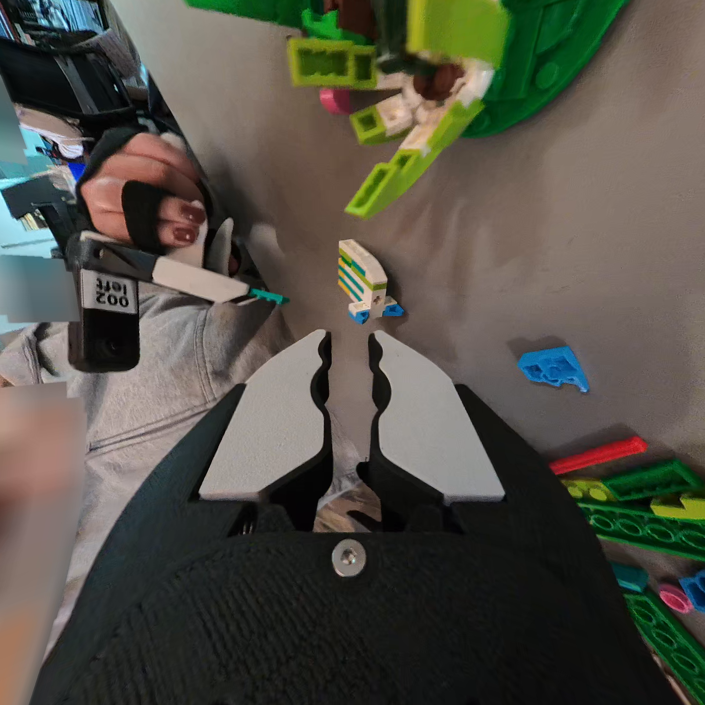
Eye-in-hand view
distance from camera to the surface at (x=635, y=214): 0.075 m
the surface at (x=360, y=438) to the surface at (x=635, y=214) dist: 0.227 m
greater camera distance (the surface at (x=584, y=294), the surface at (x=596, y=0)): the surface at (x=584, y=294)
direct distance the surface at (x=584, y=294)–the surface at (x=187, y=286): 0.193 m
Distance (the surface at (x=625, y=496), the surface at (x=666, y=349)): 0.052 m
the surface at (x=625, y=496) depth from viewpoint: 0.098 m
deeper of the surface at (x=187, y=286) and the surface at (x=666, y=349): the surface at (x=187, y=286)
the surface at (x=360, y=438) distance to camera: 0.262 m
